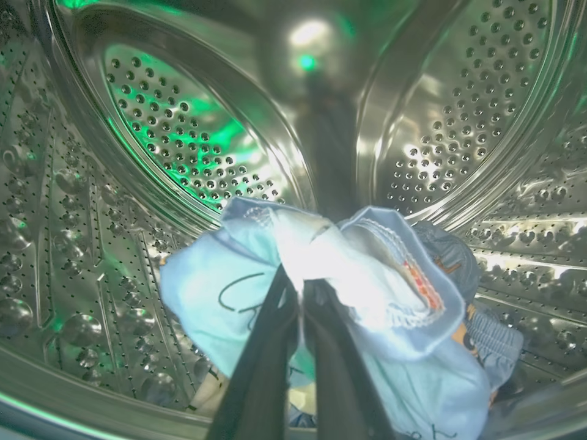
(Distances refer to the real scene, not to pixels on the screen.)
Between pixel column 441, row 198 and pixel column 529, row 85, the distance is 13.6 cm.
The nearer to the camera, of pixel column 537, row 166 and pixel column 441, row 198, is pixel column 537, row 166.
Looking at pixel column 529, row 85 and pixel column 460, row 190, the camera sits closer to pixel column 529, row 85.
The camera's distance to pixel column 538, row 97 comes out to 26.1 cm.
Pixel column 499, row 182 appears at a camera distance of 29.8 cm.
